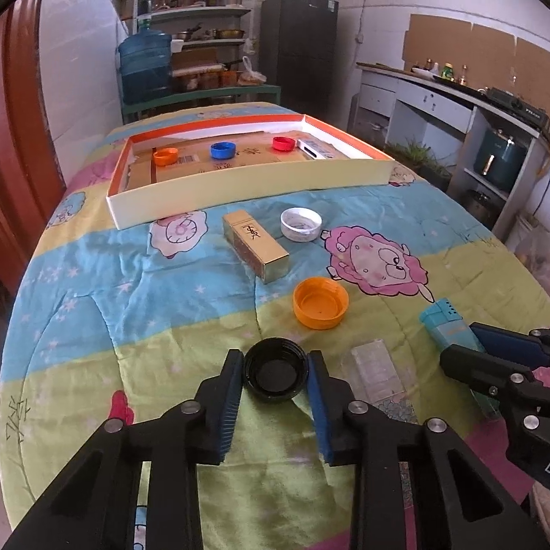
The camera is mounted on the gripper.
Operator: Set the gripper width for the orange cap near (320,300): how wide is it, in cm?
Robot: 3.1 cm
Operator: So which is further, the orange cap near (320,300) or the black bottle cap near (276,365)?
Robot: the orange cap
